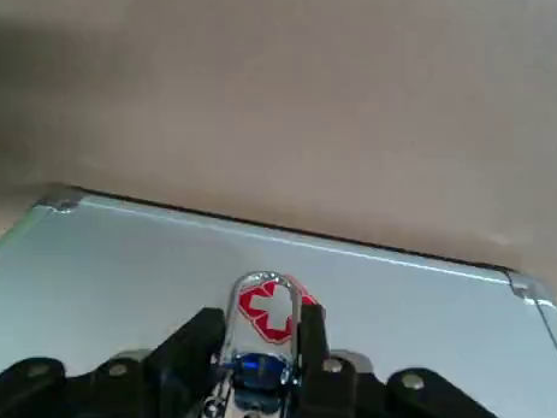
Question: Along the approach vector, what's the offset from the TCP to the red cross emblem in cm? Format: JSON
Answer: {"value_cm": 2.0}

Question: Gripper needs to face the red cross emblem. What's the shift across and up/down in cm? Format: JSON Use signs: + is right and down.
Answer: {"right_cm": -0.3, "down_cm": -0.2}

